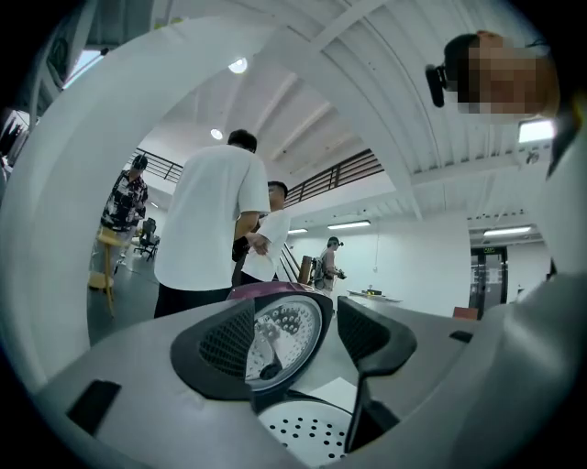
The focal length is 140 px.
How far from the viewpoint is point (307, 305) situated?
24.9 cm

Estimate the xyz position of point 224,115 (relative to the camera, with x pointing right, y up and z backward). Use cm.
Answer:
(-285.8, 461.7, -409.8)

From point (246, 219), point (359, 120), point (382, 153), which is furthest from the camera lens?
point (382, 153)

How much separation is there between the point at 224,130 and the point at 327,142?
4355mm

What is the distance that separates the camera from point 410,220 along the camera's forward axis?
248.1cm

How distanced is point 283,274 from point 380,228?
262.4cm

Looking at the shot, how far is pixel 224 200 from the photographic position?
0.52 metres

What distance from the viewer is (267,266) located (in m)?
1.08

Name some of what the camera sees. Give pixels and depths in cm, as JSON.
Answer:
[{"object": "lid", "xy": [284, 339], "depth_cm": 23.4}]

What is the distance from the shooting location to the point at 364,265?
3050 millimetres

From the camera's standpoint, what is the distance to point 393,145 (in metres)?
1.26

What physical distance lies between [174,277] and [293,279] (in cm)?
281.3

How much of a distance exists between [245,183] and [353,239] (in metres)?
3.45

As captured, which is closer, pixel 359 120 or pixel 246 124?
pixel 359 120

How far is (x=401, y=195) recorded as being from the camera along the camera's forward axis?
181.1 cm

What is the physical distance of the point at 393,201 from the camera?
240.0cm

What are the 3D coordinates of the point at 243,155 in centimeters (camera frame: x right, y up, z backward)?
(-25.0, 36.4, -57.6)

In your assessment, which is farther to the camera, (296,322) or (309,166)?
(309,166)
